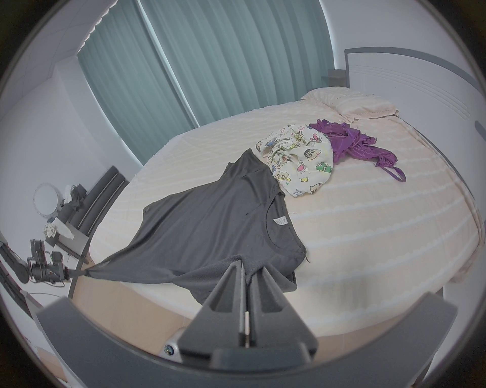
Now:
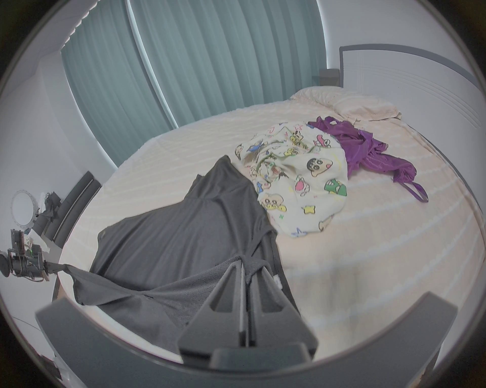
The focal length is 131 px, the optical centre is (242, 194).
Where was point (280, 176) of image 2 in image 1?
[287, 161]
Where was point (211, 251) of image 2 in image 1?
[243, 206]
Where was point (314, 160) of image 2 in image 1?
[309, 150]
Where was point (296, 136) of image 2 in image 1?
[299, 135]
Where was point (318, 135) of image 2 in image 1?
[314, 134]
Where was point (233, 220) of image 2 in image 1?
[257, 189]
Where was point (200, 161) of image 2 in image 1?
[228, 153]
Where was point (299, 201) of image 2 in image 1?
[298, 175]
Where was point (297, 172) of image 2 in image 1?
[298, 158]
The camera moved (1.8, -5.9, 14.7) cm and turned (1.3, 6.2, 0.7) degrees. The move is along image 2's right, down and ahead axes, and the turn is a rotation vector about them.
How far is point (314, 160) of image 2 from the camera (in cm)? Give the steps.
In image 1: (309, 150)
Lens distortion: too large to triangulate
Depth ≈ 22.7 cm
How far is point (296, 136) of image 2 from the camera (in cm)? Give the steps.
In image 1: (299, 135)
Lens distortion: too large to triangulate
Depth ≈ 27.1 cm
